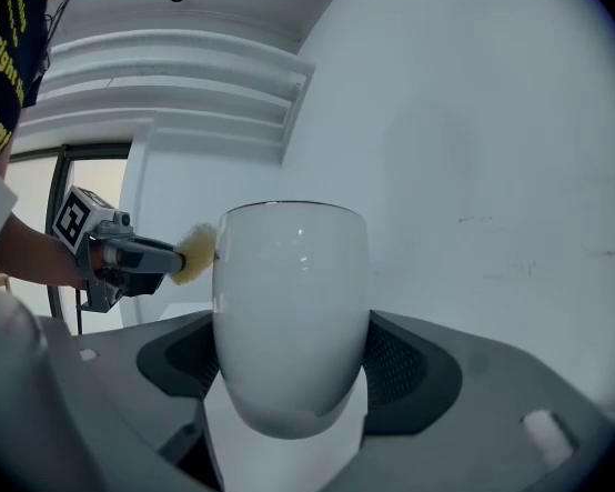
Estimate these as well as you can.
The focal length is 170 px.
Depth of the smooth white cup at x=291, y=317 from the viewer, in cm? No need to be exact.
Somewhere near 5 centimetres.
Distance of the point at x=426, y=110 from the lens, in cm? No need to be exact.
Somewhere near 28 centimetres.
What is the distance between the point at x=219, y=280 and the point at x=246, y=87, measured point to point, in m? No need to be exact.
approx 1.32 metres
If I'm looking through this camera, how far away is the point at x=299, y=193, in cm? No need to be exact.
Estimated at 89 centimetres.
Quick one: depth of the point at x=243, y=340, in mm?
The point at x=243, y=340 sits about 56 millimetres away.
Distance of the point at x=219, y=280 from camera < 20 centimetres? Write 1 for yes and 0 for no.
1
